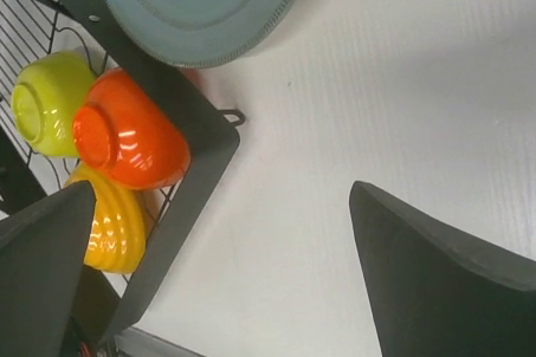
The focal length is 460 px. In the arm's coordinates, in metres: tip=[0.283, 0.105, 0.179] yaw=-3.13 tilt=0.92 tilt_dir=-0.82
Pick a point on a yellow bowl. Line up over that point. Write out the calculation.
Yellow bowl: pixel (51, 88)
Spot straight below the gripper: (411, 114)
Error right in the picture ~ -0.304 m
Error up in the picture ~ -0.005 m, ignoring height (the point only appears above the landing spot because of the viewpoint)
Picture right, in the arm's axes = (cos(yaw), sin(yaw)) = (cos(-3.13), sin(-3.13)) = (-1.000, -0.012)
Picture up, in the arm's axes = (-sin(yaw), cos(yaw)) = (0.012, -1.000)
Move = error right * picture right + error up * picture up = -0.304 * (-1.000, -0.012) + (-0.005) * (0.012, -1.000) = (0.304, 0.009) m
Goal = tip + move = (0.283, 0.105) + (0.304, 0.009) = (0.587, 0.114) m
Distance to move = sqrt(0.304**2 + 0.009**2) = 0.304 m
Lined up before moving (within 0.02 m)? 0.304 >= 0.02, so no
